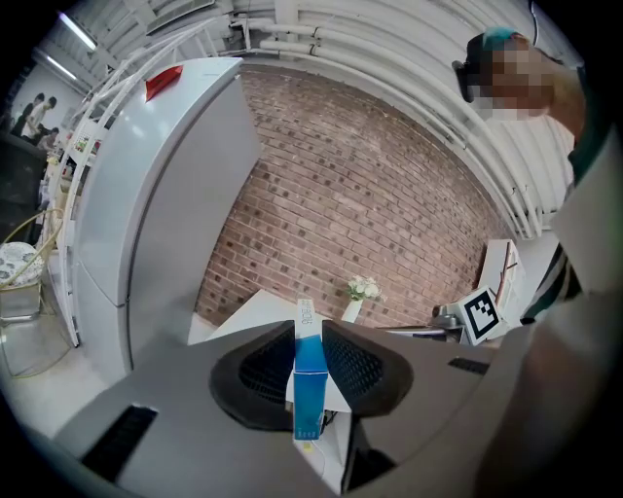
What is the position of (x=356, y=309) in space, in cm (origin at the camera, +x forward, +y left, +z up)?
(79.1, -27.4, -35.3)

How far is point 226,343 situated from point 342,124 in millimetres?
1294

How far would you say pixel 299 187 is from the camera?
85.7cm

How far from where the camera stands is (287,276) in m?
0.858

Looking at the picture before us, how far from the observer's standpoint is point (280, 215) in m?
0.852

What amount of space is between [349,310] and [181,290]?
0.906 meters

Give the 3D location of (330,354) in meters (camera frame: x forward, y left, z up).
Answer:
(0.095, -0.016, -0.079)

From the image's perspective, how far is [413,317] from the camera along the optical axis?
0.921 m

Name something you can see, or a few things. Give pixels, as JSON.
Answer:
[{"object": "small blue box", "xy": [309, 384]}]

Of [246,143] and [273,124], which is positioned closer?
[246,143]

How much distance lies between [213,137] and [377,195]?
3.054ft

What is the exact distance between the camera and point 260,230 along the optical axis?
845 mm

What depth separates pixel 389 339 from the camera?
6.5cm

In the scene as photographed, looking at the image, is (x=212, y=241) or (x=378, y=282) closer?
(x=212, y=241)

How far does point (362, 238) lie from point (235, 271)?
2.666 ft

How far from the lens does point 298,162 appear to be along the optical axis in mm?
856

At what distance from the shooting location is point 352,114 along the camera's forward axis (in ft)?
2.888

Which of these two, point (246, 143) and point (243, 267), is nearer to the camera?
point (246, 143)
